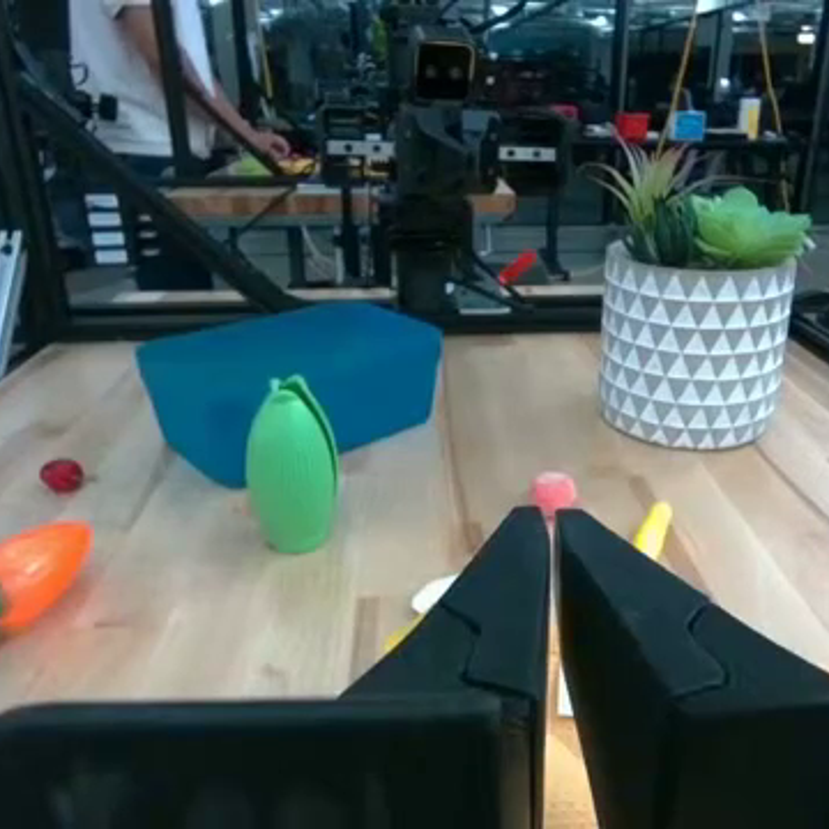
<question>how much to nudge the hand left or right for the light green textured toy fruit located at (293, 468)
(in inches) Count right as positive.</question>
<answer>-4.5</answer>
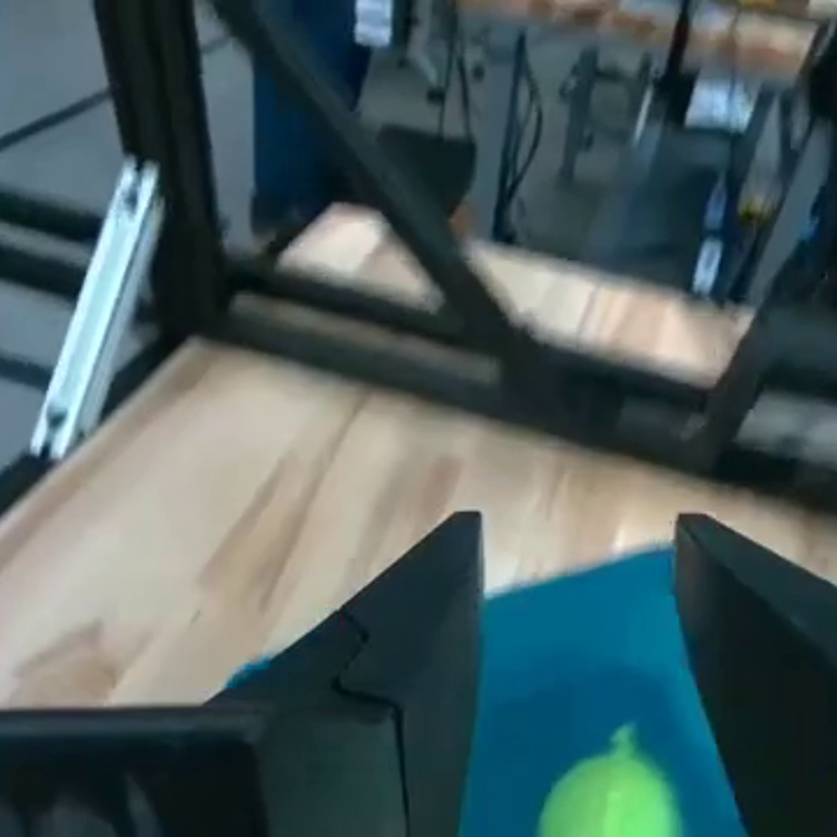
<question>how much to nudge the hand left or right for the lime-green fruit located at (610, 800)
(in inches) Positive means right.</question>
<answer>0.7</answer>
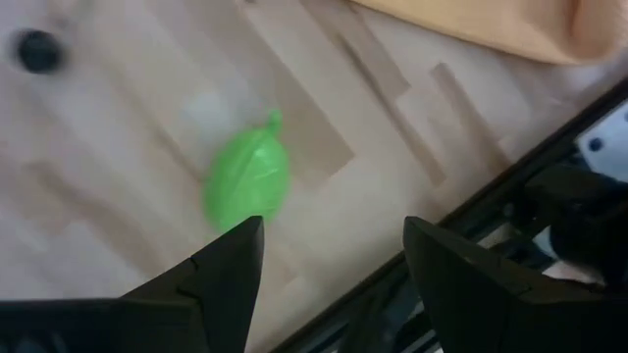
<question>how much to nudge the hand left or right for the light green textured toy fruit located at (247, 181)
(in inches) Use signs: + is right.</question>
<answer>-1.9</answer>
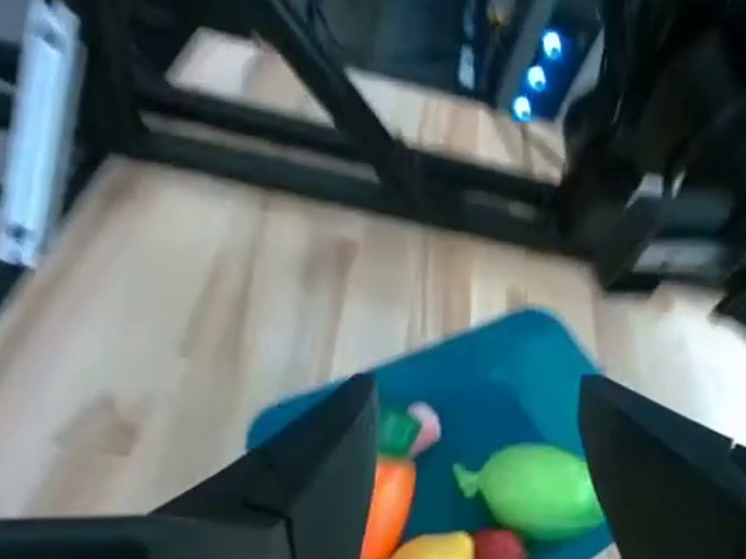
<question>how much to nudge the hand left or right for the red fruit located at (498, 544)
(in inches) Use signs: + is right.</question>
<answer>0.7</answer>
